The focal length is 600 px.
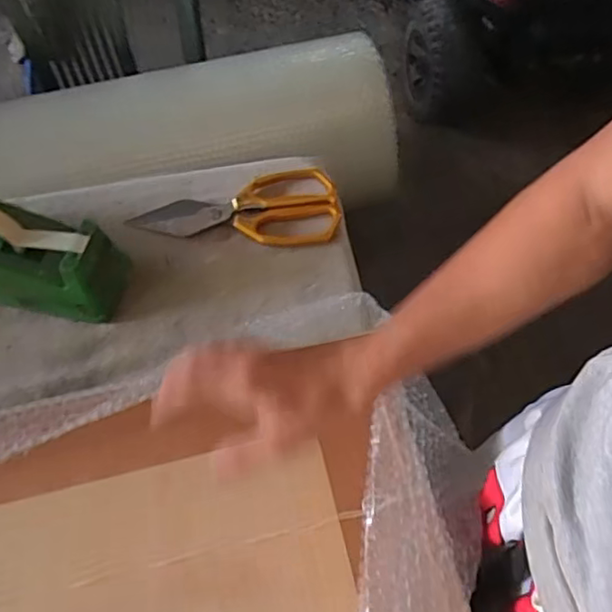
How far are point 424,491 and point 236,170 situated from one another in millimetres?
412

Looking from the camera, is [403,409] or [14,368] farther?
[14,368]

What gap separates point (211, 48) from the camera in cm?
202.7

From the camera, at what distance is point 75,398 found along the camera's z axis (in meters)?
0.546

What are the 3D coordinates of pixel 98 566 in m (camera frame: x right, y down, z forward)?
(-0.162, 0.204, 0.482)

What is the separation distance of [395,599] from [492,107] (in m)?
1.482

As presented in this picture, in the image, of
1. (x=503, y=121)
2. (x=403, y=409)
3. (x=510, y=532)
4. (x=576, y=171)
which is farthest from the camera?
(x=503, y=121)

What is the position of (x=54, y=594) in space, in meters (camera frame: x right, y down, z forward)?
(-0.192, 0.220, 0.472)

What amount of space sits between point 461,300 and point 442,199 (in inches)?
55.64

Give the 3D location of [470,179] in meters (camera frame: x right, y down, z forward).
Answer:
(0.481, -0.370, 1.743)

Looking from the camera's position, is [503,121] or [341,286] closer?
[341,286]

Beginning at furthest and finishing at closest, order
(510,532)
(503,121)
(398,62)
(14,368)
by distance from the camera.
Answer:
1. (398,62)
2. (503,121)
3. (14,368)
4. (510,532)

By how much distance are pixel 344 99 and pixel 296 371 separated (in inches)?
24.61

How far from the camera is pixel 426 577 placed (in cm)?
45.4

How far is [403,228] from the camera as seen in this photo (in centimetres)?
176.3

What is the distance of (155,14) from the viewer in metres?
1.908

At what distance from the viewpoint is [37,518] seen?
0.499 metres

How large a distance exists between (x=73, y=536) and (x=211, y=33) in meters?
1.897

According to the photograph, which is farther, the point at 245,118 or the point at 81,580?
the point at 245,118

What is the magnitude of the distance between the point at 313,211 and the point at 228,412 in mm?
310

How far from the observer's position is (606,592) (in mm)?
310

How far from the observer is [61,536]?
493 millimetres

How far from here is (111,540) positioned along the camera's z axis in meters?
0.491
